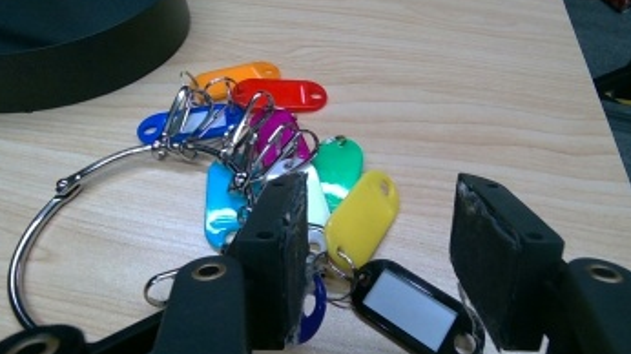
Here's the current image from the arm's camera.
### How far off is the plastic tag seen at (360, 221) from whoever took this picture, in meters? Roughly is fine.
0.15 m

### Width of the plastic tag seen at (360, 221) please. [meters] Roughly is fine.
0.02 m

